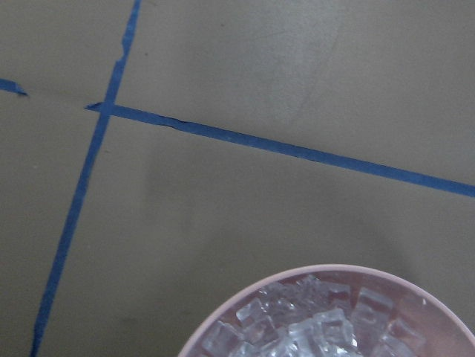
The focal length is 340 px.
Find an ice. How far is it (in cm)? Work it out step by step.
Position in the image: (251, 312)
Opposite edges: (239, 320), (261, 305)
Size in pixels = sqrt((261 - 239)^2 + (320 - 305)^2) = 27 px
True size: about 1.9 cm
Depth = focal length * true size / size in pixels = 340 * 1.9 / 27 = 23.9 cm
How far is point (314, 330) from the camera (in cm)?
23.9
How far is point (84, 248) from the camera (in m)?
0.293
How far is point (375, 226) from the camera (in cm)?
30.0
